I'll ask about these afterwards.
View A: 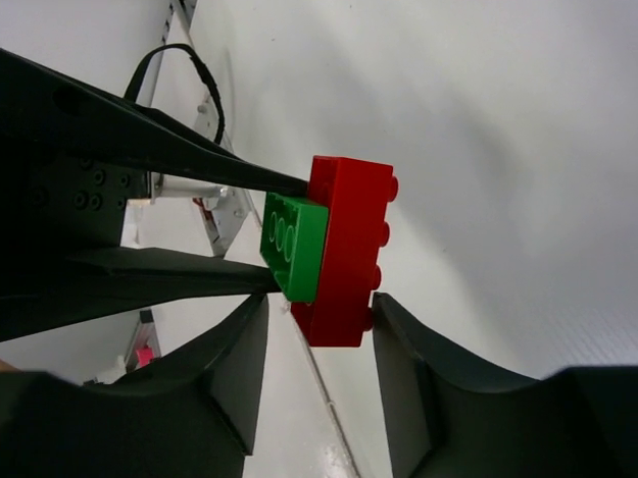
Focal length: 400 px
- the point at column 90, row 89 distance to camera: 4.6 inches
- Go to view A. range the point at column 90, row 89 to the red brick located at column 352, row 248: 3.6 inches
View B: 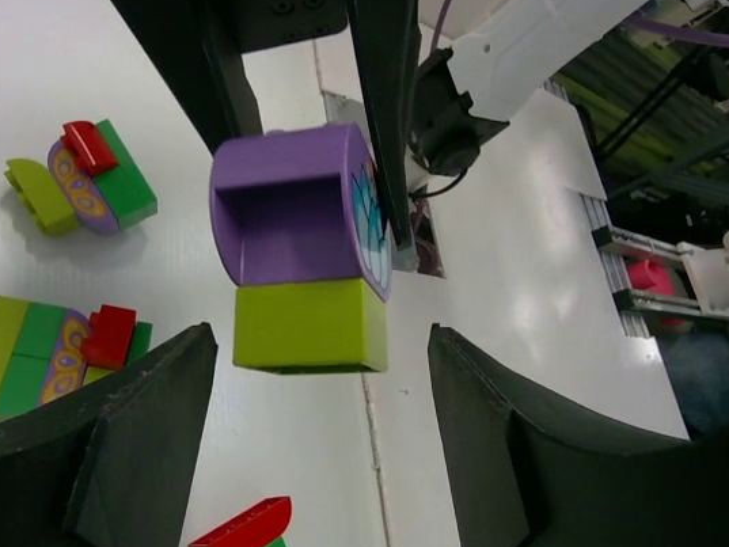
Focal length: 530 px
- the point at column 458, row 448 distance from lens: 4.5 inches
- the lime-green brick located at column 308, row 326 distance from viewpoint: 4.8 inches
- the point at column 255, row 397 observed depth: 15.6 inches
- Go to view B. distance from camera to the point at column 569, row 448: 2.5 inches
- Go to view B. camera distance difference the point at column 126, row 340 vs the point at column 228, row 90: 6.0 inches
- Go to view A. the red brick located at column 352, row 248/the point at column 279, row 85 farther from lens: The point at column 279, row 85
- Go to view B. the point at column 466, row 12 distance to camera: 29.8 inches
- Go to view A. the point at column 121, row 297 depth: 4.8 inches
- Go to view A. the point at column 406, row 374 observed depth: 3.3 inches
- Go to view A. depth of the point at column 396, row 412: 3.8 inches
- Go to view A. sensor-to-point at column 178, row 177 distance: 19.3 inches
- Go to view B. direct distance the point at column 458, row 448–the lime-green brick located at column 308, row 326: 1.7 inches
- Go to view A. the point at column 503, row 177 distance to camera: 8.7 inches
